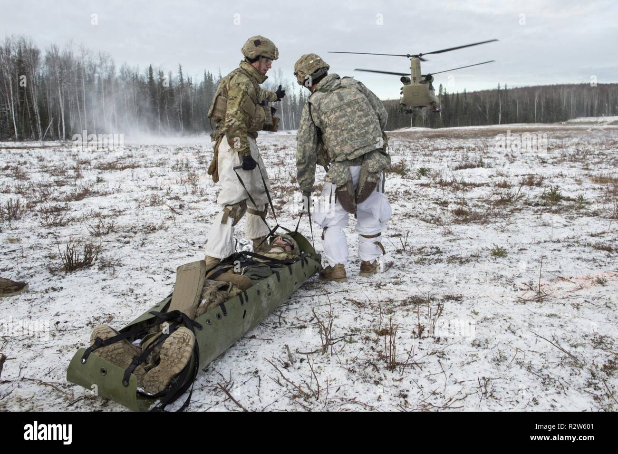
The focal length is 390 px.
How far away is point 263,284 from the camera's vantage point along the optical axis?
309cm

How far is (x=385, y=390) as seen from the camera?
2383 mm

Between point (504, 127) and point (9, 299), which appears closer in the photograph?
point (9, 299)

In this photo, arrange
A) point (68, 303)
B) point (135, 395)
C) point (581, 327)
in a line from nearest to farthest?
point (135, 395) → point (581, 327) → point (68, 303)

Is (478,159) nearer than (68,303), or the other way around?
(68,303)

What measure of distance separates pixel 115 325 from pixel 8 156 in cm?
1696

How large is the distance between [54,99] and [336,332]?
54931mm

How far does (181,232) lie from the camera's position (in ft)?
20.4

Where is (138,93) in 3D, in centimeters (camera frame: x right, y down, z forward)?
(-2574, -2012, 5916)

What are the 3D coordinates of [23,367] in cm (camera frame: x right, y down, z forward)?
(-194, 96, 267)

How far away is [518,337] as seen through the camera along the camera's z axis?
2900 millimetres

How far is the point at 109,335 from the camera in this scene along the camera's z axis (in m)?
2.28

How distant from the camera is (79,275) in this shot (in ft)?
14.3

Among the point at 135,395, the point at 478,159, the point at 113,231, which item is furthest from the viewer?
the point at 478,159

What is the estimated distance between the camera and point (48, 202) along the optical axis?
8203mm

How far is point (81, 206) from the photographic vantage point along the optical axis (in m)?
7.90

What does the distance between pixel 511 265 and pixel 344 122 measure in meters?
2.50

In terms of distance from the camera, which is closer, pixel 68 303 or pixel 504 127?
pixel 68 303

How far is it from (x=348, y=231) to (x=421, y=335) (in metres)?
3.60

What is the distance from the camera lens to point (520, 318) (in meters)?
3.19

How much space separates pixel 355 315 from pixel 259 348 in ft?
3.01

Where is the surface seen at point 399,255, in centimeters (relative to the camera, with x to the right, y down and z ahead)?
(118, 38, 511)

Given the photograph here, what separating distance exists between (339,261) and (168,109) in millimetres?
62096
